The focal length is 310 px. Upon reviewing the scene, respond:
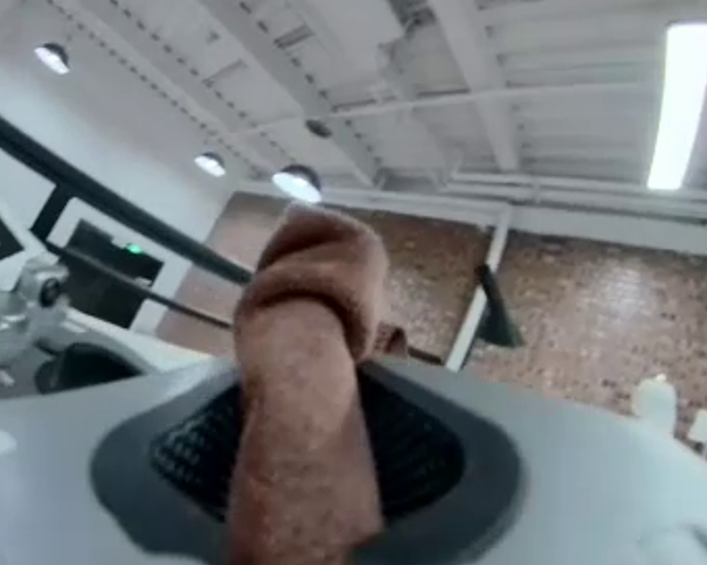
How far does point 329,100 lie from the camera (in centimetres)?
306.8

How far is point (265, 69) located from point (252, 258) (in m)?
3.277

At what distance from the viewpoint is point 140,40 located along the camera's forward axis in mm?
2638

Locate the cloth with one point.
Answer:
(304, 435)

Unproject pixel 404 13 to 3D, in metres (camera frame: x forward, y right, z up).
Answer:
(1.604, 0.404, 1.754)

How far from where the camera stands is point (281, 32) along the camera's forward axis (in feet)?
7.315

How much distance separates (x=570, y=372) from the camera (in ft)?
7.685

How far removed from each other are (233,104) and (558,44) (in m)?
4.169

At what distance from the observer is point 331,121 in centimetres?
323.0

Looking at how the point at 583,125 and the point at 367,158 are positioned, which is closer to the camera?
the point at 583,125

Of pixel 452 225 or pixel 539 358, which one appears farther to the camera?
pixel 452 225

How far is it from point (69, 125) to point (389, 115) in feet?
16.414

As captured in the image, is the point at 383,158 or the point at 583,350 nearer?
the point at 583,350

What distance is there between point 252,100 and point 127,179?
281.5 centimetres

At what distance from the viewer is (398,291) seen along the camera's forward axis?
3.481 m

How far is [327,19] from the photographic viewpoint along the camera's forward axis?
1679 millimetres

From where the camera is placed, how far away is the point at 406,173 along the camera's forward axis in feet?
13.154

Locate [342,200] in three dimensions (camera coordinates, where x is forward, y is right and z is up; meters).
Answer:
(4.454, -0.154, 1.187)
